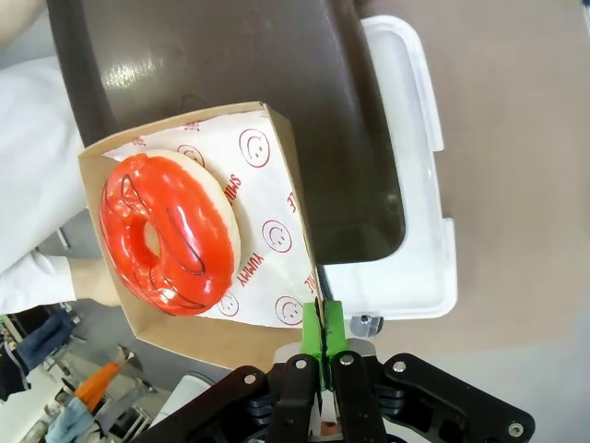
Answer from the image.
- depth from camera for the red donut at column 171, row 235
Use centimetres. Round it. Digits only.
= 15
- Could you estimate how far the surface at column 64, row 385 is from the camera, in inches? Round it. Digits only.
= 166
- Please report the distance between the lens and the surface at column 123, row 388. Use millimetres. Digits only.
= 3598
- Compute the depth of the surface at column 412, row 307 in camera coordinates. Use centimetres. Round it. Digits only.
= 53
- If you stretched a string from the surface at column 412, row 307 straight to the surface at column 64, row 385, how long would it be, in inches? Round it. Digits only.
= 238
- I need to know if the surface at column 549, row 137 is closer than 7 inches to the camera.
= Nope.
